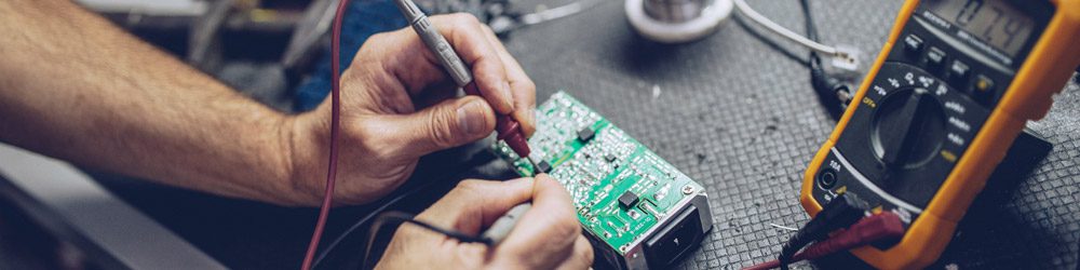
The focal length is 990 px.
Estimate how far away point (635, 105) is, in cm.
60.8
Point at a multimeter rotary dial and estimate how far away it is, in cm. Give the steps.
Pixel: (907, 127)
Edges: (889, 167), (926, 89)
Size in pixels = √((926 - 889)² + (167 - 89)²) = 86 px
Actual size ≈ 4.0 cm
Distance = focal length × actual size / size in pixels = 990 × 4.0 / 86 = 46.0 cm
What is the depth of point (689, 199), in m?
0.50
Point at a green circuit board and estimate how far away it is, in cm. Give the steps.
Pixel: (603, 173)
Edges: (538, 125), (665, 218)
Size in pixels = √((665 - 538)² + (218 - 125)²) = 157 px
Actual size ≈ 8.4 cm
Distance = focal length × actual size / size in pixels = 990 × 8.4 / 157 = 53.0 cm
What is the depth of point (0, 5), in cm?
59.0
